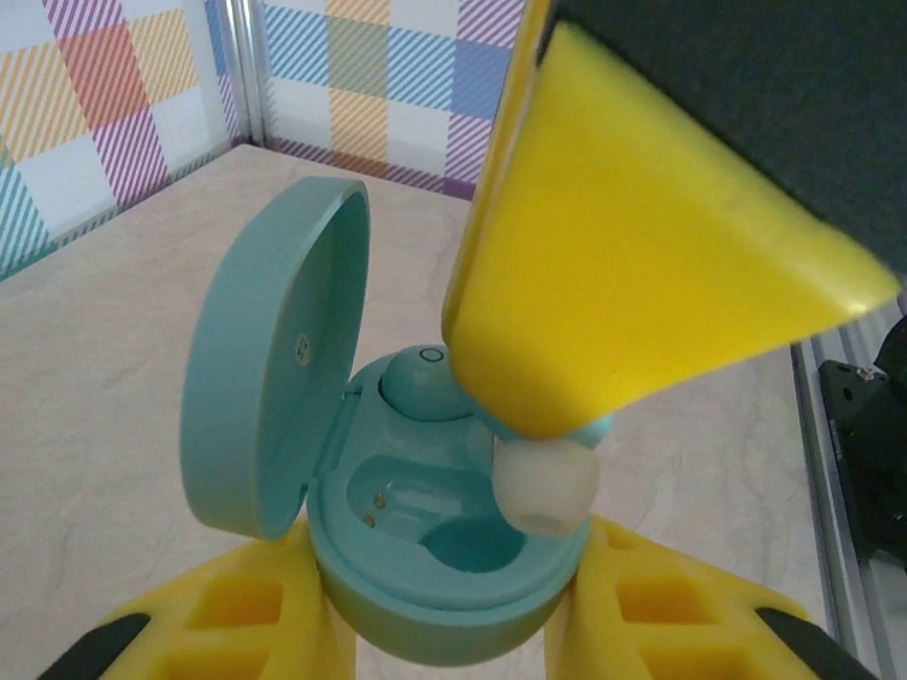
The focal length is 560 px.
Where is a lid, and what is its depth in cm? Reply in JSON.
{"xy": [247, 403], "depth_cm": 5.2}
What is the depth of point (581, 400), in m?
0.06
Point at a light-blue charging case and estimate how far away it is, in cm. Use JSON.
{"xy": [427, 570], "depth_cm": 6.5}
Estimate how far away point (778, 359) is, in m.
0.52
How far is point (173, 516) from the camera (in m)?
0.35
